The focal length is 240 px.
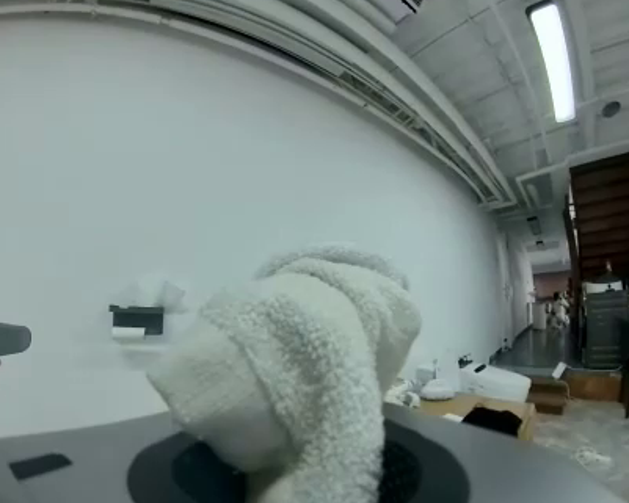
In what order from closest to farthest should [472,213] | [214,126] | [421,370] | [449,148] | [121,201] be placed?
[121,201]
[214,126]
[421,370]
[449,148]
[472,213]

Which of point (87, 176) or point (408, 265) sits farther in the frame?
point (408, 265)

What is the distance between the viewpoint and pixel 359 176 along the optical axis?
1514 mm

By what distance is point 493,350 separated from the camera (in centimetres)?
270.8

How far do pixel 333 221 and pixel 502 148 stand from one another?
2673 millimetres

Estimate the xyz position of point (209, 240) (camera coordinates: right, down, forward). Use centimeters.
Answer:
(-40.8, -4.8, 87.7)

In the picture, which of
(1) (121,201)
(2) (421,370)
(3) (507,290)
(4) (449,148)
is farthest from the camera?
(3) (507,290)

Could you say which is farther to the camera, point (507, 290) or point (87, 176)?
point (507, 290)

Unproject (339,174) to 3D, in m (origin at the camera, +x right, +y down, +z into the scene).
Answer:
(0.151, -0.458, 1.398)

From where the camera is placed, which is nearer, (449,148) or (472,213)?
(449,148)

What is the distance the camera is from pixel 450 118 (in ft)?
5.487

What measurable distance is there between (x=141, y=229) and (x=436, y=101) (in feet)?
6.523

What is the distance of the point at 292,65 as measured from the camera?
123.6 cm

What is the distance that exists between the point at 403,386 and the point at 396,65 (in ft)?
6.332

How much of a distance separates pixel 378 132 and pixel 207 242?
5.223ft

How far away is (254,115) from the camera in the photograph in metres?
1.130

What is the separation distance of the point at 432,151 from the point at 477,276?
5.182ft

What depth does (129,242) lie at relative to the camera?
0.700 m

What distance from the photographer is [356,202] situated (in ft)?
4.705

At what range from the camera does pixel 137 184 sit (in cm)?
75.0

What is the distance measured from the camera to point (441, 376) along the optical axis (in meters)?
1.275

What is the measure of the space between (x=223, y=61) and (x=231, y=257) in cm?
109.9

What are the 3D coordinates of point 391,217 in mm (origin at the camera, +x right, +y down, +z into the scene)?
(534, -244, 1629)
